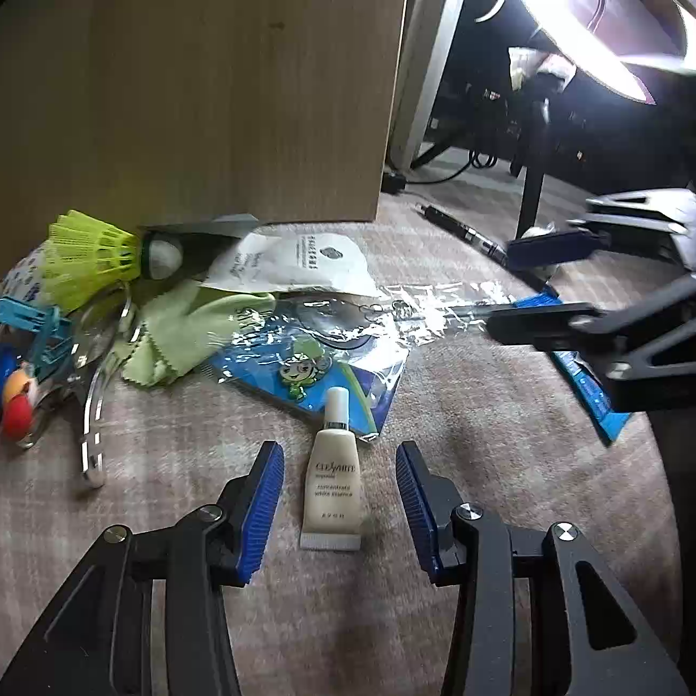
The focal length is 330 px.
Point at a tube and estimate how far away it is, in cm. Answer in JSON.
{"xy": [335, 482], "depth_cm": 12.9}
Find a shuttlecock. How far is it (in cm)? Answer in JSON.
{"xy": [89, 257], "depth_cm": 13.0}
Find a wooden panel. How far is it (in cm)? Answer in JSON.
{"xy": [186, 107], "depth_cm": 14.7}
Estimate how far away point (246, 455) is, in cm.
13.7
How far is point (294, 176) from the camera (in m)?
0.21
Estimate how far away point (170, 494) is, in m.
0.12
